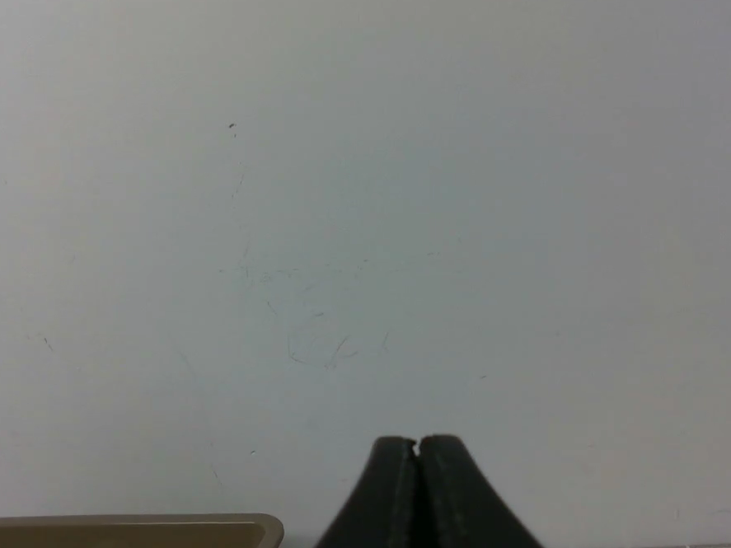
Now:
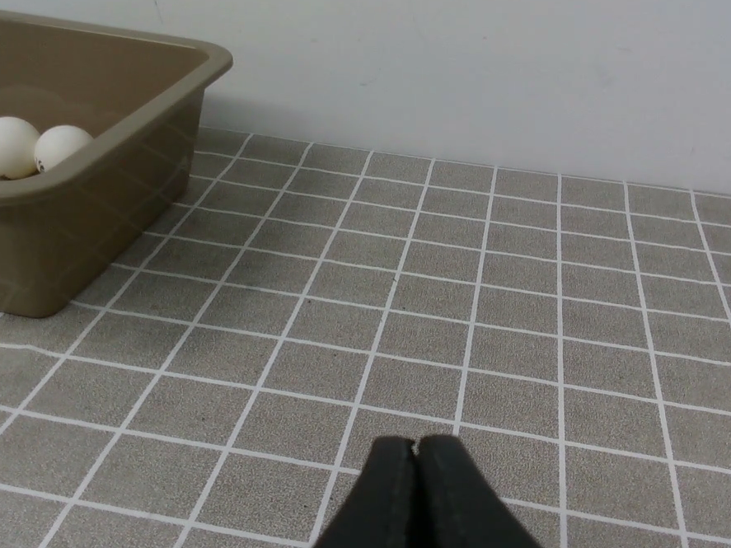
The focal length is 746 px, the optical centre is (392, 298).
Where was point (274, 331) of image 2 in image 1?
out of view
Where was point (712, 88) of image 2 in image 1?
[674, 464]
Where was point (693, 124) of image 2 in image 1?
[669, 494]
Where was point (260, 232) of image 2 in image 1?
out of view
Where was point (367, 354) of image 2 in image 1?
out of view
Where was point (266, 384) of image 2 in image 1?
out of view
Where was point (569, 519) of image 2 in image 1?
out of view
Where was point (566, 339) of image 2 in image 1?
out of view
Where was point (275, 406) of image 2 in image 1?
out of view
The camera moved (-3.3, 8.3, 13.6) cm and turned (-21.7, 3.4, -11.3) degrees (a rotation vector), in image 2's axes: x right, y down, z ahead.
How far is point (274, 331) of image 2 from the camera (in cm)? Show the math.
In image 1: out of view, so can't triangulate
Estimated depth ≈ 40.1 cm
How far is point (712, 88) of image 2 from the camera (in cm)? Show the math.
In image 1: (674, 464)
Lens distortion: small
With the camera's turn undone = (674, 464) rotated by (21.7, -3.4, 11.3) degrees = (610, 225)
Disparity in y = 225 − 88 = 137 px
Pixels from centre = 225 − 298 = -73 px
Depth = (focal length × move down − pixels from centre × move ahead) / disparity = (746 × 8.3 − (-73) × 13.6) / 137 = (6191.8 − (-992.8)) / 137 = 7184.6 / 137 = 52.4 cm
